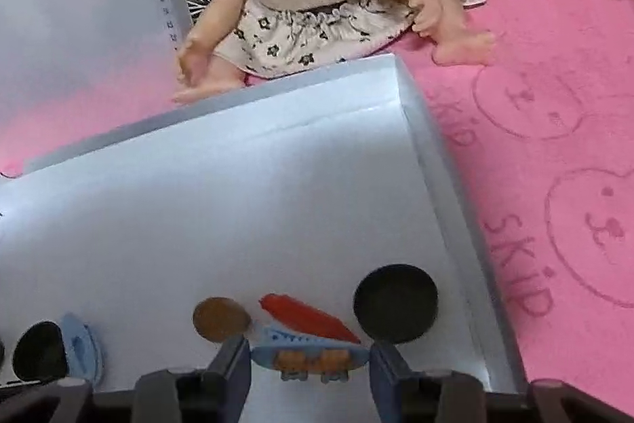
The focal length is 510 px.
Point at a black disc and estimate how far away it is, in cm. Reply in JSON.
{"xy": [395, 302], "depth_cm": 19.4}
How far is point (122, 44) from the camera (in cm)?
34.0
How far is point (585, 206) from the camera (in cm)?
20.9
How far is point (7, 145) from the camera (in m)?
0.381
